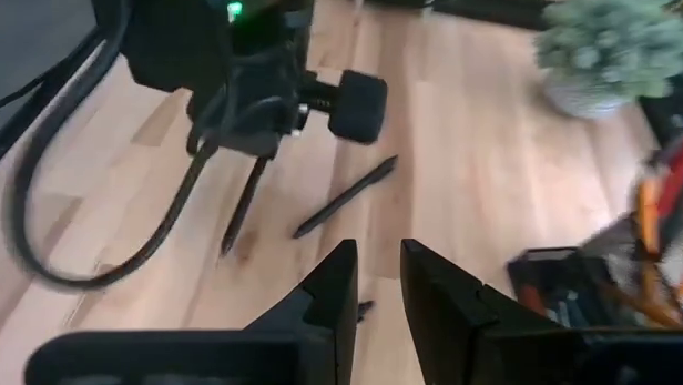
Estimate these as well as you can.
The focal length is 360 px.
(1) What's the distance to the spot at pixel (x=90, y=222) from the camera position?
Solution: Approx. 12.6 inches.
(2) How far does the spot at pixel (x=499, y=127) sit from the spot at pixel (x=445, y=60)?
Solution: Approx. 5.1 inches.
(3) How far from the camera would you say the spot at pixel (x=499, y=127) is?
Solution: Approx. 17.2 inches.
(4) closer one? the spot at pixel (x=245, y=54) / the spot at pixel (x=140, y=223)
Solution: The spot at pixel (x=245, y=54).
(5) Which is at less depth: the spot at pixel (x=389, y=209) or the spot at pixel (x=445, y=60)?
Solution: The spot at pixel (x=389, y=209).
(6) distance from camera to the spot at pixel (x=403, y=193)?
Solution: Approx. 14.6 inches.
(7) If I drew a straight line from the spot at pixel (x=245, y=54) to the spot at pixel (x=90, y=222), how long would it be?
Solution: Approx. 9.9 inches.
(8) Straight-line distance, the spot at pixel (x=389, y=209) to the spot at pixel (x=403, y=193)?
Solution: Approx. 1.0 inches.
